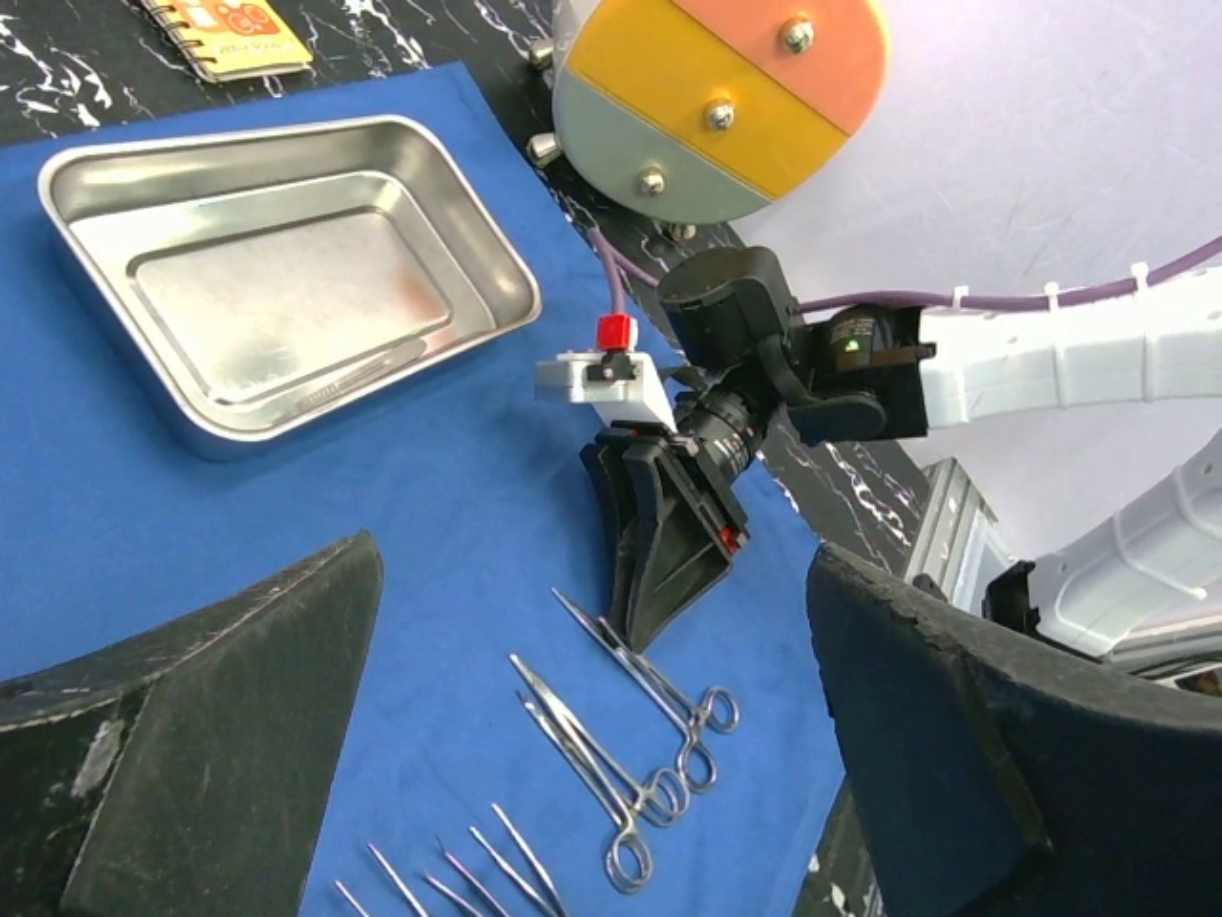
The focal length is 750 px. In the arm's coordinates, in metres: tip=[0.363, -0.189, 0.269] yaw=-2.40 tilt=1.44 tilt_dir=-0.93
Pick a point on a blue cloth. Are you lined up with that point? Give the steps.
Blue cloth: at (128, 533)
Where the gripper would land if lowered vertically: (243, 741)
Error right in the picture ≈ -0.068 m
Error up in the picture ≈ 0.078 m
Picture right, in the arm's axes = (cos(yaw), sin(yaw)) = (cos(-2.40), sin(-2.40)) = (-0.737, -0.675)
Picture up, in the arm's axes = (-sin(yaw), cos(yaw)) = (0.675, -0.737)
Move = error right × picture right + error up × picture up = -0.068 × (-0.737, -0.675) + 0.078 × (0.675, -0.737) = (0.103, -0.012) m
Goal = tip + move = (0.363, -0.189) + (0.103, -0.012) = (0.466, -0.201) m
Length of the move = √(0.103² + (-0.012)²) = 0.104 m
Lined up (within 0.02 m)? 0.104 ≥ 0.02, so no
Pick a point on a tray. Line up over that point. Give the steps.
Tray: at (281, 272)
Where the gripper would land if lowered vertically: (243, 741)
Error right in the picture ≈ -0.039 m (measured in the arm's xy plane; from this camera angle, the point appears right of the landing spot)
Error up in the picture ≈ 0.252 m
Picture right, in the arm's axes = (cos(yaw), sin(yaw)) = (cos(-2.40), sin(-2.40)) = (-0.737, -0.675)
Picture up, in the arm's axes = (-sin(yaw), cos(yaw)) = (0.675, -0.737)
Move = error right × picture right + error up × picture up = -0.039 × (-0.737, -0.675) + 0.252 × (0.675, -0.737) = (0.199, -0.159) m
Goal = tip + move = (0.363, -0.189) + (0.199, -0.159) = (0.562, -0.348) m
Length of the move = √(0.199² + (-0.159)²) = 0.255 m
Lined up before the move (within 0.02 m)? 0.255 ≥ 0.02, so no
